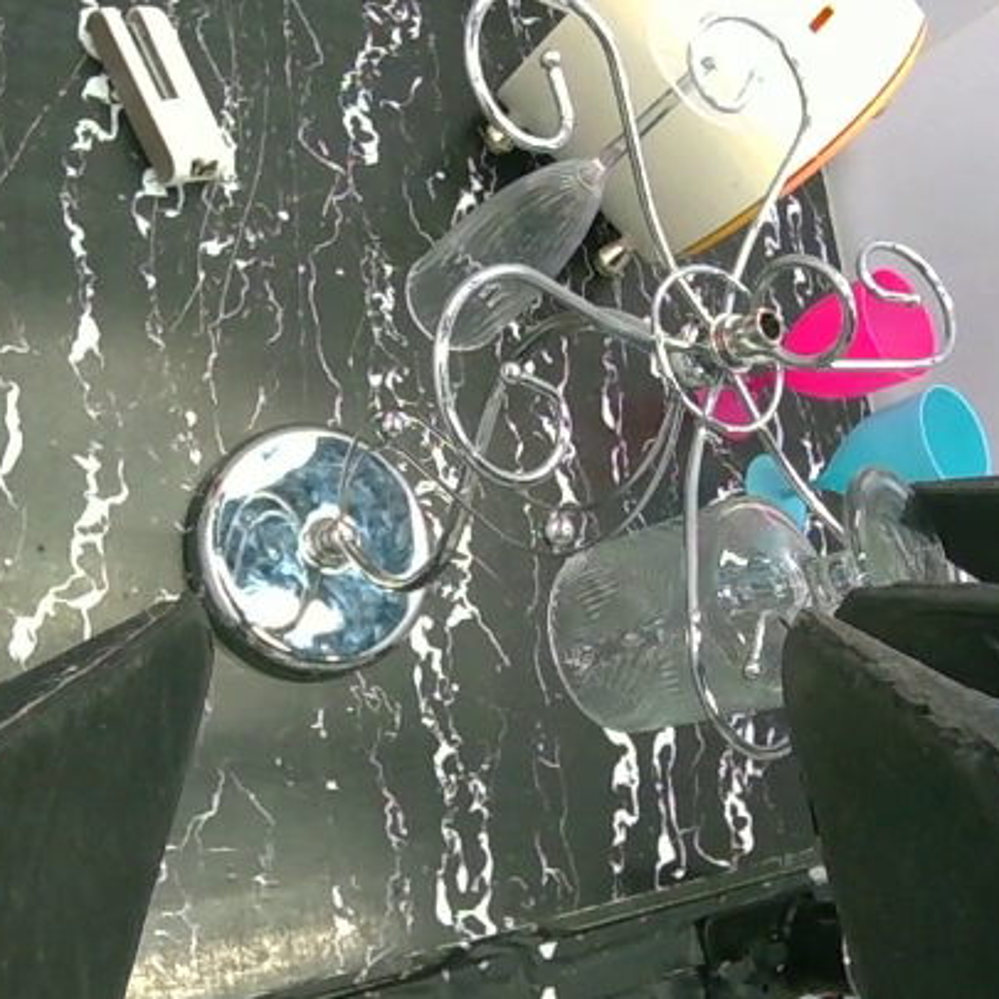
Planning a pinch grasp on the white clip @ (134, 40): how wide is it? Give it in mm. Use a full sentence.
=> The physical width of the white clip @ (134, 40) comes out to 44 mm.
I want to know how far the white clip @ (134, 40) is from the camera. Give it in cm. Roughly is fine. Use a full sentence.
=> In this image, the depth of the white clip @ (134, 40) is roughly 55 cm.
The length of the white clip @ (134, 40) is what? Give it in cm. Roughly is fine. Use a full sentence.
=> Along its longest axis, the white clip @ (134, 40) measures 10 cm.
